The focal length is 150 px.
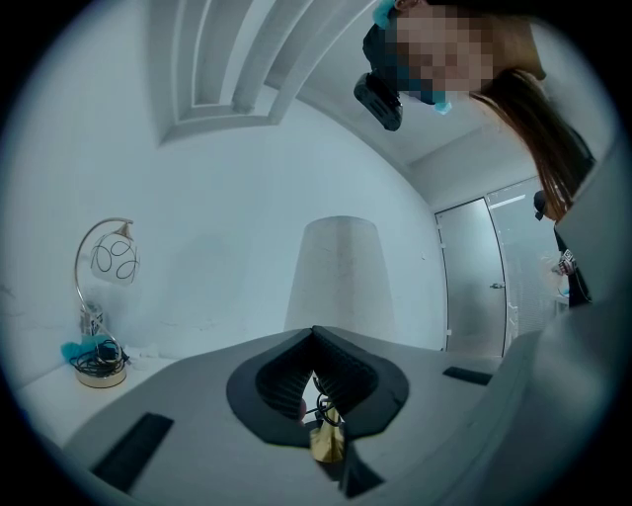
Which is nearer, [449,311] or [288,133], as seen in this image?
[288,133]

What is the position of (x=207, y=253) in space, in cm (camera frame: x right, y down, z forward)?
(-40.8, -0.2, 48.7)

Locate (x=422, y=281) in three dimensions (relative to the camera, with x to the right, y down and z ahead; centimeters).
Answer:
(114.3, 29.5, 141.1)

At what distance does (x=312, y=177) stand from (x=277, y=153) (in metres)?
0.243

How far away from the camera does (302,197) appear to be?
0.765m

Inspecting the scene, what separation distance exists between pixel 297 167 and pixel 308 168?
0.246 ft

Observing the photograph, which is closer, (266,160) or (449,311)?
(266,160)

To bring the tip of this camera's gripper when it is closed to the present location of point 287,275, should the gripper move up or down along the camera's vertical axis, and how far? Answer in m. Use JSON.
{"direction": "down", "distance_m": 0.040}

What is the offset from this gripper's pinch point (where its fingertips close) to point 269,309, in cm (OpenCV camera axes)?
(-20.2, 17.4, 46.1)

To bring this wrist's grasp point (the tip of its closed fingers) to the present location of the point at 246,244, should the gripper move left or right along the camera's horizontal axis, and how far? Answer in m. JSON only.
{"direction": "left", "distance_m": 0.294}

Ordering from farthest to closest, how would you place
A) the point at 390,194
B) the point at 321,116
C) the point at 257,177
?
the point at 390,194
the point at 321,116
the point at 257,177

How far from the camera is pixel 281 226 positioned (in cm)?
67.0

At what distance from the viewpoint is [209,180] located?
1.726 feet

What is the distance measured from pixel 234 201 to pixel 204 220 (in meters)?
0.150

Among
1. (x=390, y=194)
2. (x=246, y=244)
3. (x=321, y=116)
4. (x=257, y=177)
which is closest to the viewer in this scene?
(x=246, y=244)

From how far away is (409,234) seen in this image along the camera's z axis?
1.422 meters

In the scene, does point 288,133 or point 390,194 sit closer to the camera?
point 288,133

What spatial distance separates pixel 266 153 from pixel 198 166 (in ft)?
1.152

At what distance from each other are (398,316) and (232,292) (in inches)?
45.62

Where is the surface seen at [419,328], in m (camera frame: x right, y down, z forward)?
(1.027, 0.750, 1.233)

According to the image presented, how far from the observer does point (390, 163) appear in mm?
1963

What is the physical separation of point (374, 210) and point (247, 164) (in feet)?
3.102

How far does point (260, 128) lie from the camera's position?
2.314 feet

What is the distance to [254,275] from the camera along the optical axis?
56.7 cm

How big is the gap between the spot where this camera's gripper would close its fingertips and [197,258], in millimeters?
571

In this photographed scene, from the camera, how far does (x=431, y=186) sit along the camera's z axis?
7.291 feet

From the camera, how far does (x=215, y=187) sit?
0.537 m
